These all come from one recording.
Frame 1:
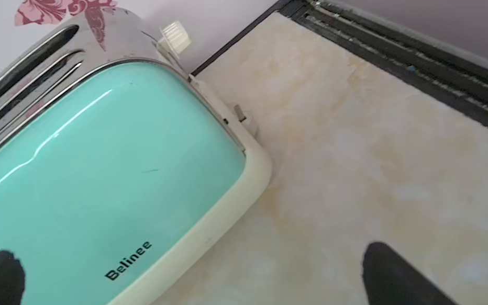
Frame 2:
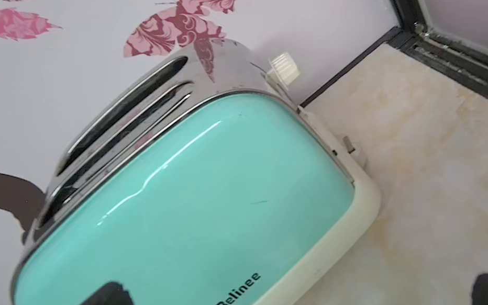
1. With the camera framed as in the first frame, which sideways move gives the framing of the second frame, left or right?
left
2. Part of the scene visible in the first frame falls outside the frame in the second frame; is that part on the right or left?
right
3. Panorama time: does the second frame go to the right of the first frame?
no
